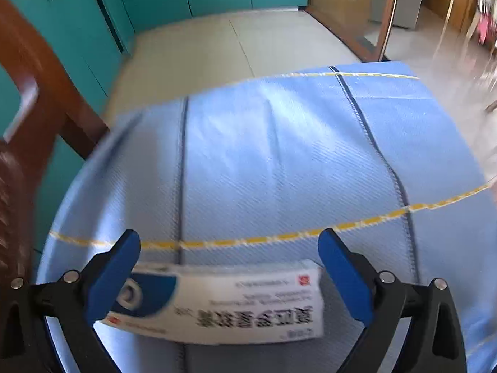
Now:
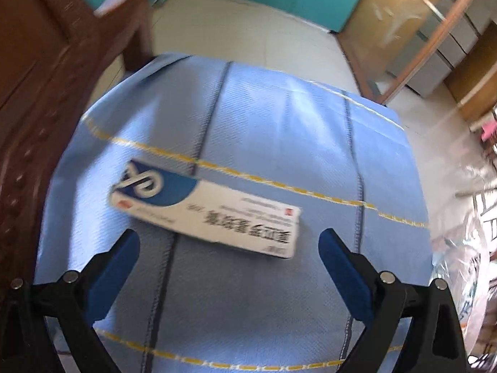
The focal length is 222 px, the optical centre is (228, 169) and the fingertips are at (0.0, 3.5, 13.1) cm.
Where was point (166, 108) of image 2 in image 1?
[134, 187]
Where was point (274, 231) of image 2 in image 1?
[289, 312]
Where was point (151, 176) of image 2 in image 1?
[127, 285]
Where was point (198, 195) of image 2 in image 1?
[182, 295]
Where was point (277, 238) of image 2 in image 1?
[295, 320]
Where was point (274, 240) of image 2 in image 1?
[291, 323]
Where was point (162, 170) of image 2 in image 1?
[136, 275]
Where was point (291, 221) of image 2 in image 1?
[309, 291]
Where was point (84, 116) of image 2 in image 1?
[54, 229]
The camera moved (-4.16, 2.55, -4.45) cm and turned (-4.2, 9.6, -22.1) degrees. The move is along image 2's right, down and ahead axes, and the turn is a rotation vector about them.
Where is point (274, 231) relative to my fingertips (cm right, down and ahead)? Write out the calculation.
Match in image 1: (289, 312)
Lens distortion: noticeable, but triangulation still works here
Corrected for the turn = (289, 312) rotated by (4.2, -9.6, 22.1) degrees = (198, 294)
Parallax in x = 198 - 274 = -76 px
Pixels from centre = 198 - 228 = -30 px
Depth = (focal length * move right - pixels from centre * move ahead) / parallax = (222 * (-4.16) - (-30) * (-4.45)) / (-76) = (-923.52 - 133.5) / (-76) = -1057.02 / (-76) = 13.9 cm
Right of the camera ~ 3.0 cm
Down from the camera ~ 4.1 cm
From the fingertips = (right, down, depth) - fingertips = (3.0, 4.1, 13.9) - (0.0, 3.5, 13.1) = (3.0, 0.6, 0.8) cm
Between the fingers? maybe
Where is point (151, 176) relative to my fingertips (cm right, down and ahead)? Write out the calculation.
Match in image 1: (127, 285)
Lens distortion: too large to triangulate
Depth by eye ~ 14.8 cm
Right of the camera ~ -5.4 cm
Down from the camera ~ 0.5 cm
From the fingertips = (right, down, depth) - fingertips = (-5.4, 0.5, 14.8) - (0.0, 3.5, 13.1) = (-5.4, -3.0, 1.7) cm
Between the fingers? no
